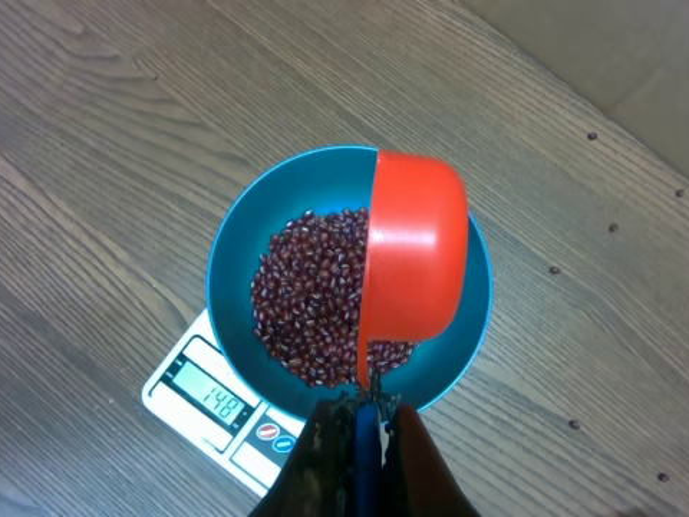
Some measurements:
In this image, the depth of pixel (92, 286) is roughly 36.6 cm.
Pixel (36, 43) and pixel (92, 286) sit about 21.4 cm from each other.
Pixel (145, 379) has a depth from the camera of 35.4 cm.
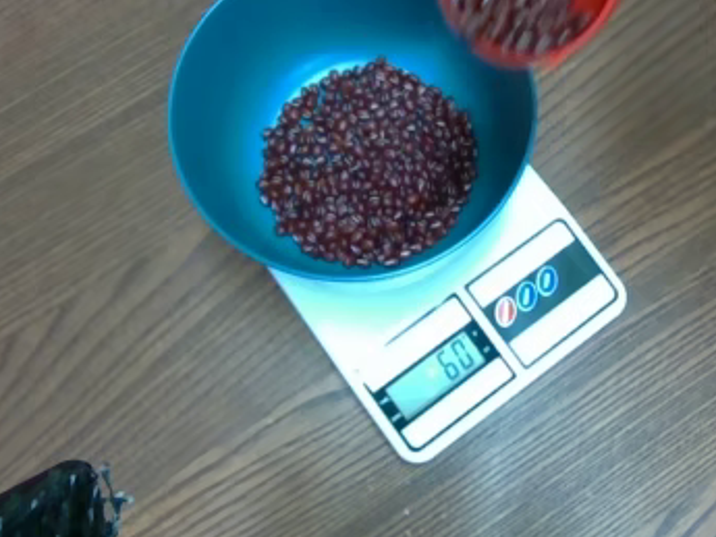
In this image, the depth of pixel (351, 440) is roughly 36.8 cm.
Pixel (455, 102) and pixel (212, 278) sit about 17.0 cm from each other.
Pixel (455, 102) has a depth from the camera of 36.6 cm.
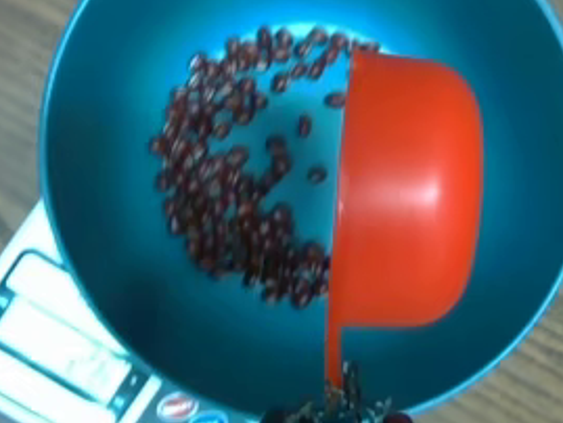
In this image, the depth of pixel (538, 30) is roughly 21.1 cm.
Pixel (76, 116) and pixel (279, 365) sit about 10.5 cm from each other.
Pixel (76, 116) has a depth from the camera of 21.1 cm.
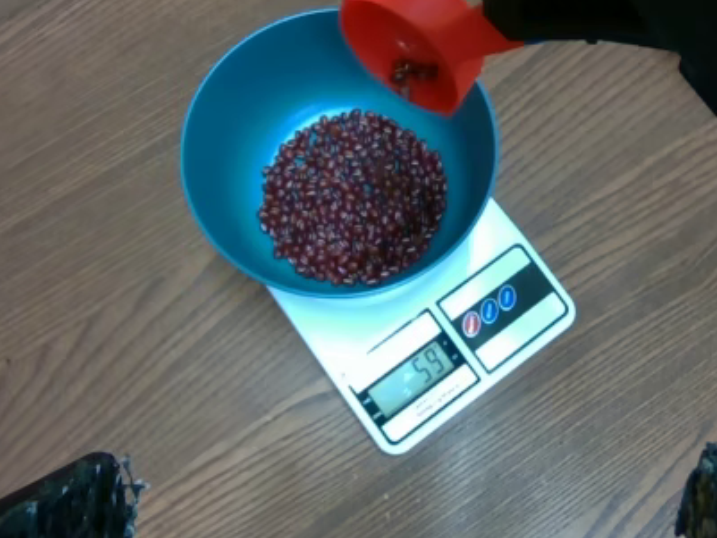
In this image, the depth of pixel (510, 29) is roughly 17.6 cm.
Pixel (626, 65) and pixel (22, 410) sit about 48.3 cm from each other.
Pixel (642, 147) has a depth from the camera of 40.4 cm.
